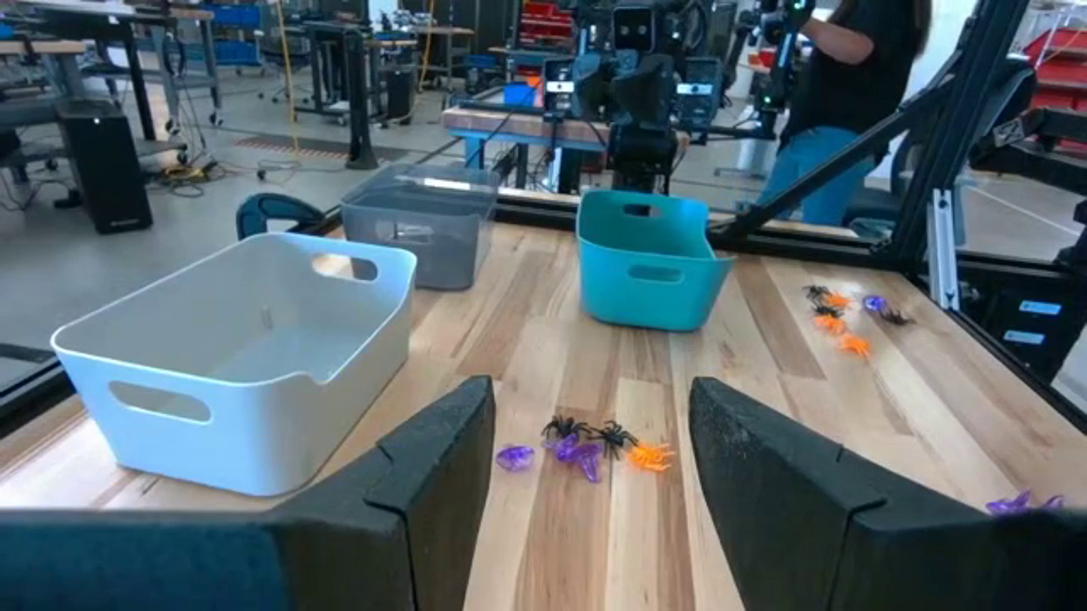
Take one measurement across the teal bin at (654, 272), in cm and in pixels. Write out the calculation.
True span ≈ 12.9 cm
Opposite edges: (580, 253), (728, 270)
Apparent span = √((728 - 580)² + (270 - 253)²) = 149 px
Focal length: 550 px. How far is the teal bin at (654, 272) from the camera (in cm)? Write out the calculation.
Distance = focal length × true span / apparent span = 550 × 12.9 / 149 = 47.6 cm
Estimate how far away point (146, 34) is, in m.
3.590
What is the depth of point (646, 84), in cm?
51.0
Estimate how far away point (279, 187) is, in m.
3.733
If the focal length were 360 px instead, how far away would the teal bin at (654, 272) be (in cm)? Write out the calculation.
Distance = focal length × true span / apparent span = 360 × 12.9 / 149 = 31.2 cm
